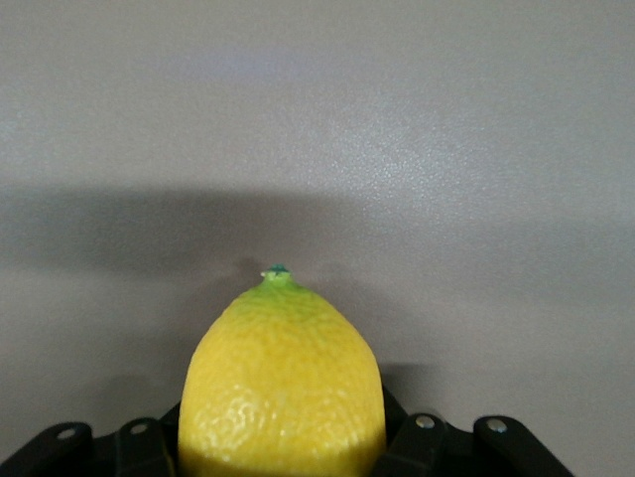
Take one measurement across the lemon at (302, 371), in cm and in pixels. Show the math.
Real size: about 5.4 cm
Edge pixels: (188, 371), (378, 371)
Size in the image = 378 - 188 = 190 px
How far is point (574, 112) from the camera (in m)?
0.142
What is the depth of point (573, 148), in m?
0.143
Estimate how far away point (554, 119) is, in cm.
14.1
